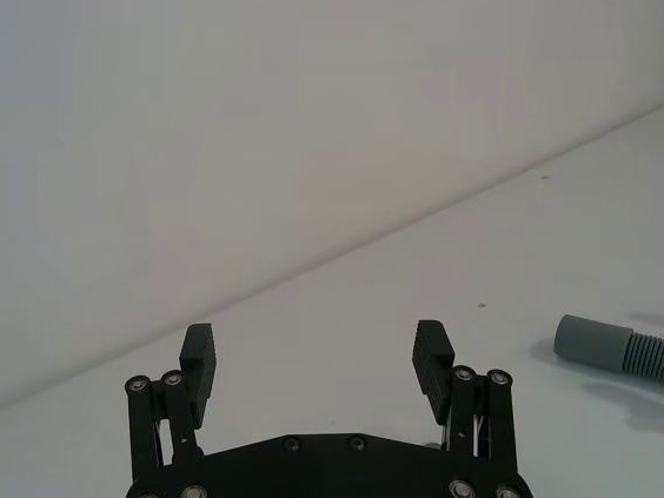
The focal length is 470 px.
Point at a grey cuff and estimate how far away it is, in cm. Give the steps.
Position in the image: (592, 340)
Edges: (587, 363), (597, 322)
Apparent size = √((597 - 587)² + (363 - 322)²) = 42 px
True size ≈ 2.6 cm
Distance from the camera = focal length · true size / apparent size = 470 · 2.6 / 42 = 29.1 cm
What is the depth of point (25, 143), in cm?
34.9
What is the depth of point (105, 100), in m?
0.355
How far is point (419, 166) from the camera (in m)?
0.512
